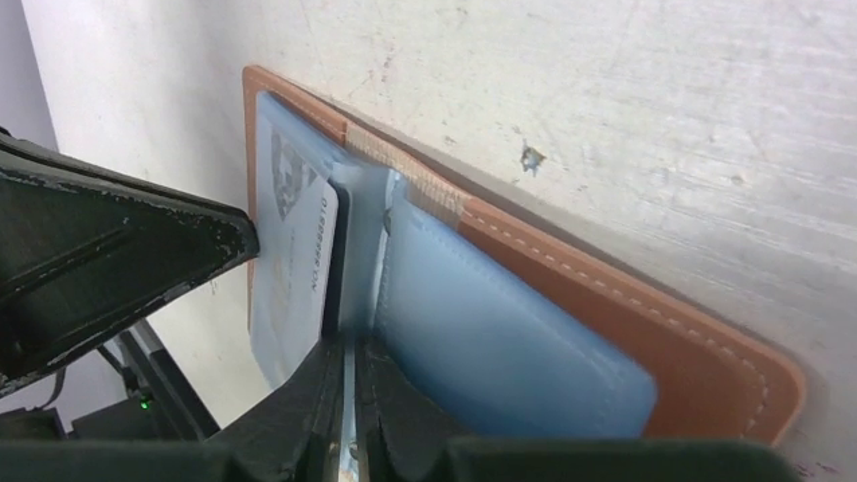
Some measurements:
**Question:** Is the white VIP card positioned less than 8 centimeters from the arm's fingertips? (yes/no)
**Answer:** Yes.

